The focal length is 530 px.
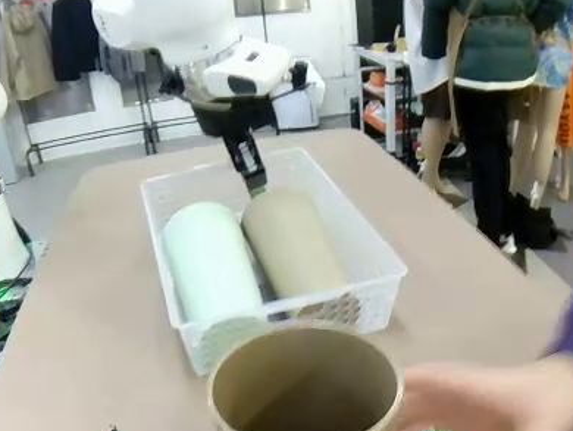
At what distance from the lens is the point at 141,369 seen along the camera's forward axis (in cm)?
47.3

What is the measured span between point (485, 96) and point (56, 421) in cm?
186.3

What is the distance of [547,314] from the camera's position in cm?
49.3

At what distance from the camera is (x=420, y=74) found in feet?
7.487

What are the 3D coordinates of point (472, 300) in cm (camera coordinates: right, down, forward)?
(19.4, 8.5, 52.7)

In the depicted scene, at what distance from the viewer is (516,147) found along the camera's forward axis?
226.7cm

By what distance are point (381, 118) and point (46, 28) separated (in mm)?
2488

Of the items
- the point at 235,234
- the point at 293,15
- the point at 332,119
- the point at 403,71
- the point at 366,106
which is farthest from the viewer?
the point at 332,119

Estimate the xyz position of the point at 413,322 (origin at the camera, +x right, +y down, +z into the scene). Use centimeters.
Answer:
(12.4, 10.3, 50.2)

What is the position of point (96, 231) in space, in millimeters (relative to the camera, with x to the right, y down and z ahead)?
(-286, 20, 768)

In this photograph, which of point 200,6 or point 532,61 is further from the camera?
point 532,61

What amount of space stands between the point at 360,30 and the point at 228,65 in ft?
12.385

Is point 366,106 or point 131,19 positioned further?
point 366,106

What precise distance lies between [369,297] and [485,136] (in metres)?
1.712

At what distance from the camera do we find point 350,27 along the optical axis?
4.006 metres

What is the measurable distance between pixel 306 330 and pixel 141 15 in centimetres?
37.7

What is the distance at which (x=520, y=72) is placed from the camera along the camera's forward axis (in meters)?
1.784

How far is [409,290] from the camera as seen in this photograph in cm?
55.5

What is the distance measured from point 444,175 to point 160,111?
2.181m

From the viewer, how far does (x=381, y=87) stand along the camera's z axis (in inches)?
122.70

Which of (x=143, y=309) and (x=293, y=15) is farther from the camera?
(x=293, y=15)

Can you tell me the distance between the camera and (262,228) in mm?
525

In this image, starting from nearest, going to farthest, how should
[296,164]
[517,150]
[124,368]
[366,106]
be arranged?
1. [124,368]
2. [296,164]
3. [517,150]
4. [366,106]
